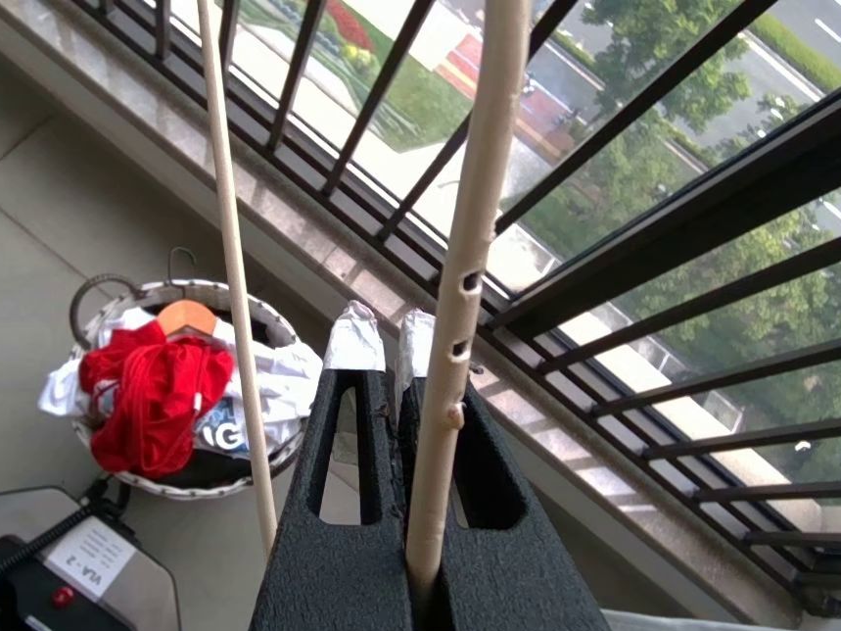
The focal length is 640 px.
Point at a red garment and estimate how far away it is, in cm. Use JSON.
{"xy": [163, 370], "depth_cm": 90.7}
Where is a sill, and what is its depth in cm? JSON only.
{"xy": [99, 79], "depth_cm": 113.1}
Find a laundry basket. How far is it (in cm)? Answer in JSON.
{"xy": [211, 478], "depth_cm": 97.6}
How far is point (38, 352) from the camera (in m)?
1.27
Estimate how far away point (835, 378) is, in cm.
79.5
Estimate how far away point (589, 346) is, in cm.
101.6
